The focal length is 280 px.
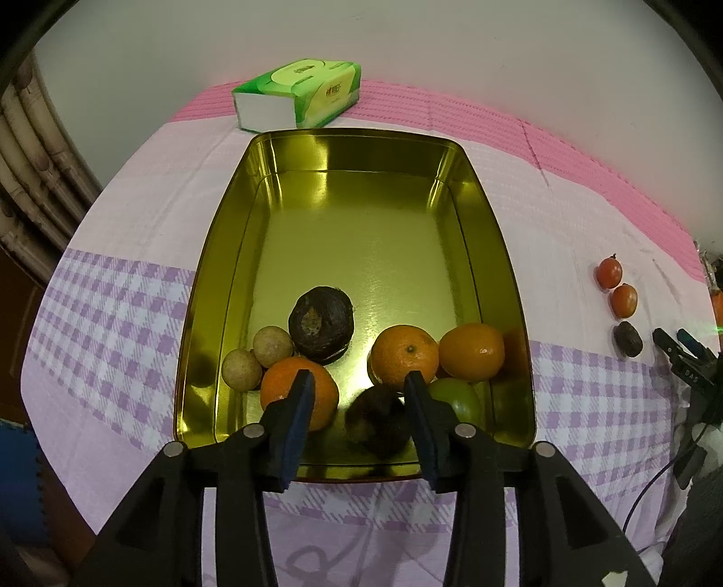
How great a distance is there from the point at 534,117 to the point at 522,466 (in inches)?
20.14

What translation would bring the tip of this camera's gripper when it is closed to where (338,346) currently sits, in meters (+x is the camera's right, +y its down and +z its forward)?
(-0.011, -0.014, 0.018)

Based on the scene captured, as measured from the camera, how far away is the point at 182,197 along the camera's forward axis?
0.219m

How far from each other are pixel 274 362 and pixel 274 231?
10.6 cm

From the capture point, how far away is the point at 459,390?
13.2cm

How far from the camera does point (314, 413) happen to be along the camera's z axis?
127mm

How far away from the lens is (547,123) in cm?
31.7

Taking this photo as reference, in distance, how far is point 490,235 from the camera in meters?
0.166

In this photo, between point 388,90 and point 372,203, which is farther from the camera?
point 388,90

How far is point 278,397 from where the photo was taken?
125 mm

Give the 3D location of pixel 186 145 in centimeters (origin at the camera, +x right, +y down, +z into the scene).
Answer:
(-22.0, -20.6, 26.0)

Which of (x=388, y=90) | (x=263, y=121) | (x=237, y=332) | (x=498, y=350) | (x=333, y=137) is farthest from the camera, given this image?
(x=388, y=90)

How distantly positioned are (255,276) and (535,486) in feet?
0.631

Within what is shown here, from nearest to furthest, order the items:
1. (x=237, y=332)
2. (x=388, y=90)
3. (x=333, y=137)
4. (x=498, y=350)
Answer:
1. (x=498, y=350)
2. (x=237, y=332)
3. (x=333, y=137)
4. (x=388, y=90)

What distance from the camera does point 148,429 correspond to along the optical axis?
13.5 cm

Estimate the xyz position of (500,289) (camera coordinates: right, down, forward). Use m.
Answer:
(0.087, -0.011, 0.157)

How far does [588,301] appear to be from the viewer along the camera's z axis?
0.199 metres

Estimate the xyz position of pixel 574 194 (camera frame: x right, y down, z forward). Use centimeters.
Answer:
(28.1, -14.8, 26.3)

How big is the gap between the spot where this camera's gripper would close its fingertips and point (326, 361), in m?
0.038

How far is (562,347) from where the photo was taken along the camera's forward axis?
179 mm

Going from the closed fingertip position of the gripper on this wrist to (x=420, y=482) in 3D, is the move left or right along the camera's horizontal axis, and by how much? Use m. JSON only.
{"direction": "right", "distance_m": 0.036}

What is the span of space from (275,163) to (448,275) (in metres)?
0.176

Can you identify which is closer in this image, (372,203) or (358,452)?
(358,452)

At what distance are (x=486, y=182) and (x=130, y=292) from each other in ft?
1.156

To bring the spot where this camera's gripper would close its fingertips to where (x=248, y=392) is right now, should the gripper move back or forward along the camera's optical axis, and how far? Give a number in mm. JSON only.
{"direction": "forward", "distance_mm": 24}

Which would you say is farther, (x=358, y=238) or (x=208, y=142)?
(x=208, y=142)

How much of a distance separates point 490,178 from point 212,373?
308mm
